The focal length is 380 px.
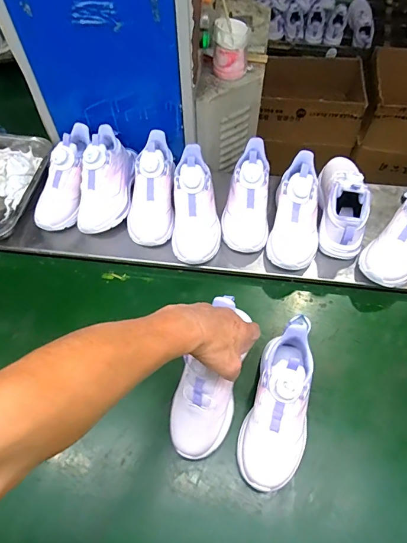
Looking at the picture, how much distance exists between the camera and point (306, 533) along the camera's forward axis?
0.499 m

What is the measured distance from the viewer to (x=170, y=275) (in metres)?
0.709

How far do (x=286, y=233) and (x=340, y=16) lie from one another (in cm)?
130.9

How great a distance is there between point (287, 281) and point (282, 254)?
62 mm

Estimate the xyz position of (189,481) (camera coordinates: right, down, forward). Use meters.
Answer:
(-0.020, 0.296, 0.533)

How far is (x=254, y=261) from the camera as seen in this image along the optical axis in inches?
27.65

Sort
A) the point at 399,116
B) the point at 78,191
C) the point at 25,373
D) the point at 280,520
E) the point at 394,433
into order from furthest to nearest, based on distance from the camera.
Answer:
the point at 399,116, the point at 78,191, the point at 394,433, the point at 280,520, the point at 25,373

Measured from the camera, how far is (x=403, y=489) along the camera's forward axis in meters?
0.525

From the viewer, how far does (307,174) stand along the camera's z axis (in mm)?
647

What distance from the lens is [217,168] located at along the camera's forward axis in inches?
33.23

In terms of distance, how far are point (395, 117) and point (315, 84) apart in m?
0.352

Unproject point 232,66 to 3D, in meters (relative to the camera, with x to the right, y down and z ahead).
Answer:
(0.053, -0.373, 0.689)

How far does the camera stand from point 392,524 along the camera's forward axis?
1.671 feet

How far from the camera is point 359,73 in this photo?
1449mm

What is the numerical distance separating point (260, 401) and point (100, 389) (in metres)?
0.288

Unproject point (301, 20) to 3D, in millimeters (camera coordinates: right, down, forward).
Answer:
(391, -994, 1501)

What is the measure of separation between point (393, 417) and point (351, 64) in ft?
4.457

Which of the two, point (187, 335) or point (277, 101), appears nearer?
point (187, 335)

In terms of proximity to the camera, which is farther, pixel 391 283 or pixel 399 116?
pixel 399 116

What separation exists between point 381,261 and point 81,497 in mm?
582

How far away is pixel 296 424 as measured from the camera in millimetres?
516

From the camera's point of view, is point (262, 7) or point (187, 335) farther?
point (262, 7)

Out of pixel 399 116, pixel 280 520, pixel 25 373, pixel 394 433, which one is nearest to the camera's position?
pixel 25 373
